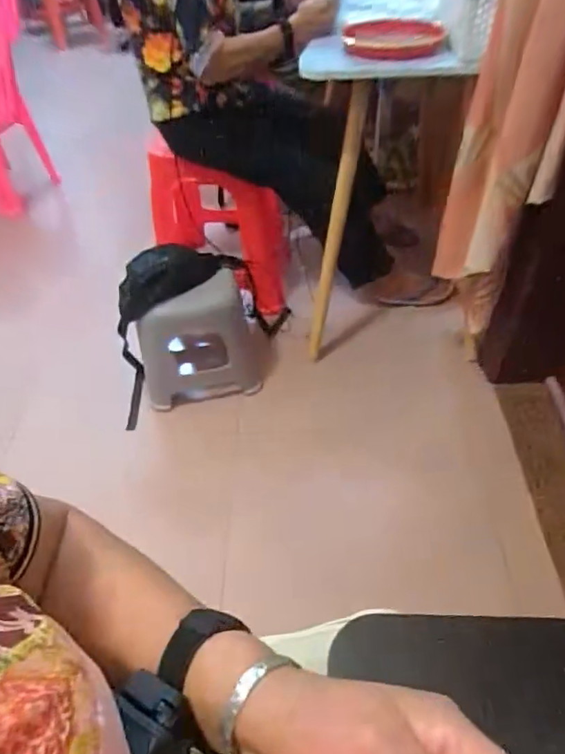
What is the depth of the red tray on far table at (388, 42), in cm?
108.2
